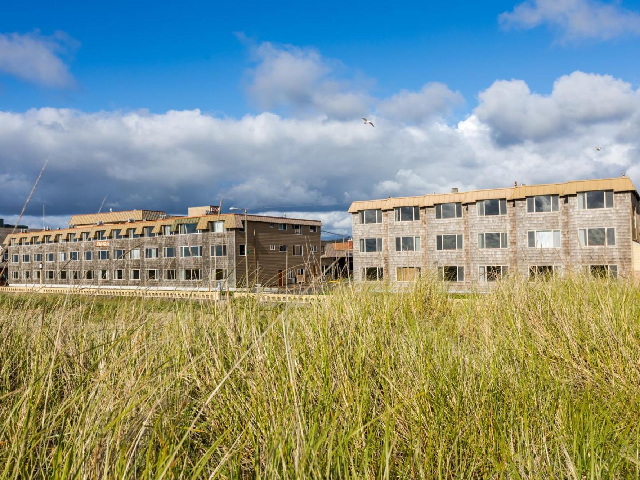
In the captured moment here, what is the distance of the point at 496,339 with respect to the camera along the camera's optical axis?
4.39 metres

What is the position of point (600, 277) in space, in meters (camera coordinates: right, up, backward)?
(5.04, -0.68, -8.34)

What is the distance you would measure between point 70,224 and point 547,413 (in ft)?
242

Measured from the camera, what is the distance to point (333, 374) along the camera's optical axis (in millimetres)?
3573

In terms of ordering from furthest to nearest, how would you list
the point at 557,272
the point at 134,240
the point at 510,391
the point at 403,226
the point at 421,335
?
the point at 134,240 > the point at 403,226 > the point at 557,272 > the point at 421,335 > the point at 510,391

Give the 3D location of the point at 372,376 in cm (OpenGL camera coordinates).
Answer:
(42, -109, -367)

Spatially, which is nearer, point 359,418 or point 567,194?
point 359,418

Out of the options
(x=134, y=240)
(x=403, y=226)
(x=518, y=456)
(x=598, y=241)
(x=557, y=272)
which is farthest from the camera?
(x=134, y=240)

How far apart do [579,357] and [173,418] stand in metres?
3.85

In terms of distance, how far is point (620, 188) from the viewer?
30417 millimetres

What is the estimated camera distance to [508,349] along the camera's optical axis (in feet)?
13.5

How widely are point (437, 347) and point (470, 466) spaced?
1.26 m

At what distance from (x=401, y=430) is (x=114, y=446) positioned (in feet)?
5.89

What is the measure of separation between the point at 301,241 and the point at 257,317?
146 ft

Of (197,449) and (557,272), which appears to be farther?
(557,272)

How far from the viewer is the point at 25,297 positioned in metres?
5.60

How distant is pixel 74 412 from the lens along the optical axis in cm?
259

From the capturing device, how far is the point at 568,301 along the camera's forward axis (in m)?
6.75

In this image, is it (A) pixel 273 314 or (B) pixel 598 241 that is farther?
(B) pixel 598 241

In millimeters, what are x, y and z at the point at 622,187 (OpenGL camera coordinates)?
(19807, 3409, -30324)

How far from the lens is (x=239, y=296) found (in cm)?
535

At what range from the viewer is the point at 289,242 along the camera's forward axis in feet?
164

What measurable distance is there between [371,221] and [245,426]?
37.0 metres
